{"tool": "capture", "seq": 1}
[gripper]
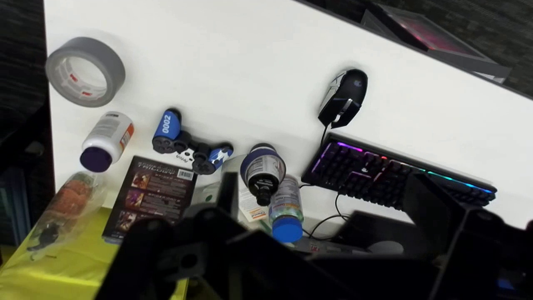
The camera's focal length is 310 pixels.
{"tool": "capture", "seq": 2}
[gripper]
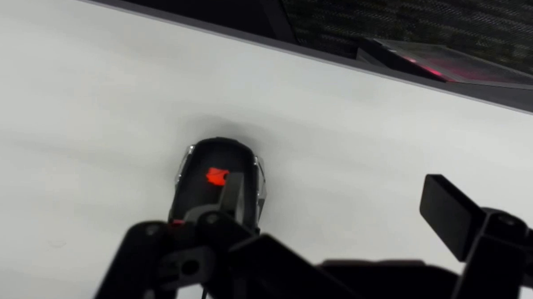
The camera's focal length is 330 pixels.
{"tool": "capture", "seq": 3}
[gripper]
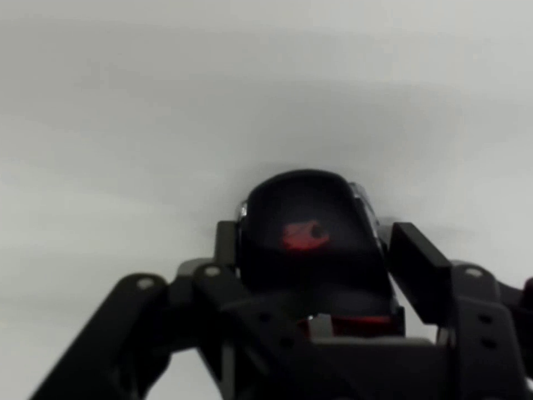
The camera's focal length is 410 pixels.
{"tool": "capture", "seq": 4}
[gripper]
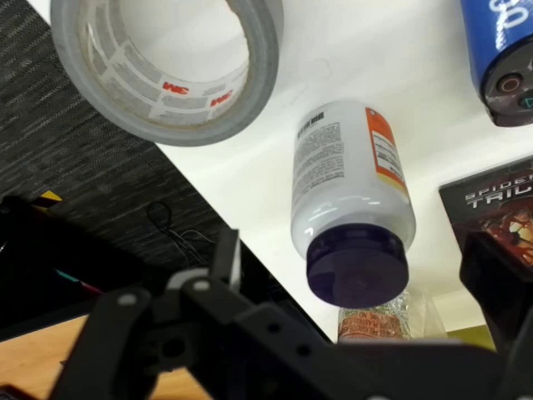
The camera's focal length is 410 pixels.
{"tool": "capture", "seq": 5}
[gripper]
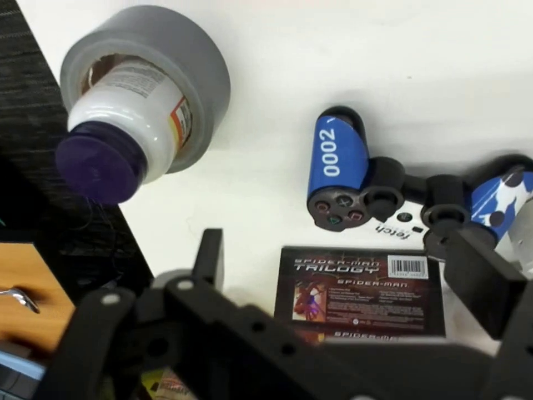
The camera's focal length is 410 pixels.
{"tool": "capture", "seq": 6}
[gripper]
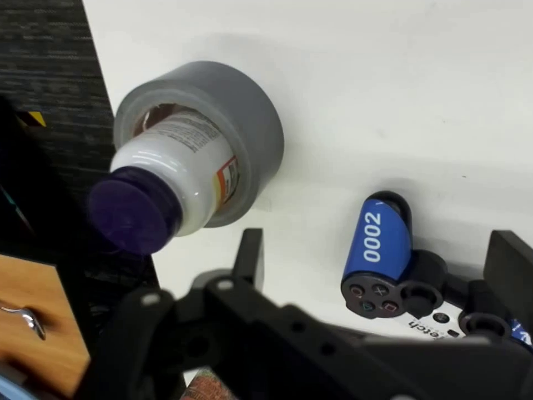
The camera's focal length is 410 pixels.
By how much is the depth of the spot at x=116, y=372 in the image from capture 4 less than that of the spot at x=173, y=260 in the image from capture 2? 0.024m
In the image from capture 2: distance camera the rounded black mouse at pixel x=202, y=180 0.196m
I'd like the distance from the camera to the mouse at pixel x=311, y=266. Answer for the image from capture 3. 0.137m
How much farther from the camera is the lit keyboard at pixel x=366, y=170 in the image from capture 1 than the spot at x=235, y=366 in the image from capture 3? 0.553m
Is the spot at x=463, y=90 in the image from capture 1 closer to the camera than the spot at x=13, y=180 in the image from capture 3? No
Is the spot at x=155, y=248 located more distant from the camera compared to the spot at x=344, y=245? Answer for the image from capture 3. Yes
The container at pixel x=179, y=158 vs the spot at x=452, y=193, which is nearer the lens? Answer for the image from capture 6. The container at pixel x=179, y=158
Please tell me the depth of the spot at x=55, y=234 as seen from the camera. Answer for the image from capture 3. 0.178m
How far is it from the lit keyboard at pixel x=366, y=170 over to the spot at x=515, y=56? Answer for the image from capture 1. 1.290m
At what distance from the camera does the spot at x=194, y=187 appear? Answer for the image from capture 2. 0.196m
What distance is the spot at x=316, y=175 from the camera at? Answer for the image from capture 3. 0.149m
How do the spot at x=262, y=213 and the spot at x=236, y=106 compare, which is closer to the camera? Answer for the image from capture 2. The spot at x=236, y=106
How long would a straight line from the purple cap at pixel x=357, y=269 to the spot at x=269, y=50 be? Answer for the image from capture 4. 0.105m
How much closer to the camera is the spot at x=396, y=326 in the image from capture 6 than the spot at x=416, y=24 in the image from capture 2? 0.613m
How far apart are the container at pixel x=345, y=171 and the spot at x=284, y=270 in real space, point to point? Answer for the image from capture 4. 0.185m
